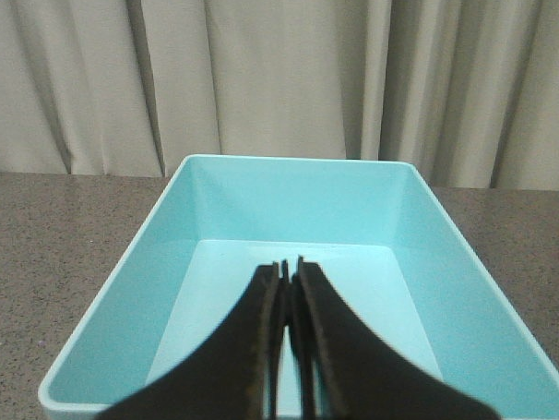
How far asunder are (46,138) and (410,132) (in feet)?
1.749

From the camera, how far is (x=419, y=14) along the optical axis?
1.969 ft

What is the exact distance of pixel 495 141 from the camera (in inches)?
26.29

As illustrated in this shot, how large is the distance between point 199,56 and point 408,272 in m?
0.387

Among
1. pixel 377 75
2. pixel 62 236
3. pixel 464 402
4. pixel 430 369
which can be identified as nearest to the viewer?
pixel 464 402

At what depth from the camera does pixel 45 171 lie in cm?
69.0

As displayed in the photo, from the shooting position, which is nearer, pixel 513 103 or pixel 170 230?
pixel 170 230

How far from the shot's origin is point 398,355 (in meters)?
0.075

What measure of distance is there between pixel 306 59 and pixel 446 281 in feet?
1.224

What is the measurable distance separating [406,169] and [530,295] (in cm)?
17.2

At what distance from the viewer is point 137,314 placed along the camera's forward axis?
321mm

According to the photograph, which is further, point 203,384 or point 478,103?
point 478,103

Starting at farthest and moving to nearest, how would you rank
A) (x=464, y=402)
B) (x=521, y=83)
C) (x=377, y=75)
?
(x=521, y=83), (x=377, y=75), (x=464, y=402)

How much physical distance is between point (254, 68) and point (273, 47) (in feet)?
0.132

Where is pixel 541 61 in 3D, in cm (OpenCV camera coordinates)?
(36.8, -20.9, 62.7)

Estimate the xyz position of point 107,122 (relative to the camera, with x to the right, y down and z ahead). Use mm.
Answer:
(-244, -124, 643)

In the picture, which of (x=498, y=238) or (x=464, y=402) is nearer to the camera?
(x=464, y=402)

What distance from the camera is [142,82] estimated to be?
2.074ft

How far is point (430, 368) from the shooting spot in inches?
14.05

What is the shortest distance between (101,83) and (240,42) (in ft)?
0.646

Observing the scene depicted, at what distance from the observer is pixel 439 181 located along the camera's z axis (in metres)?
0.723

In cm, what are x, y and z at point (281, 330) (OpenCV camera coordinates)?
(0.1, 2.9, 11.3)

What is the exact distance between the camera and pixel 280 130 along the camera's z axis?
663 millimetres
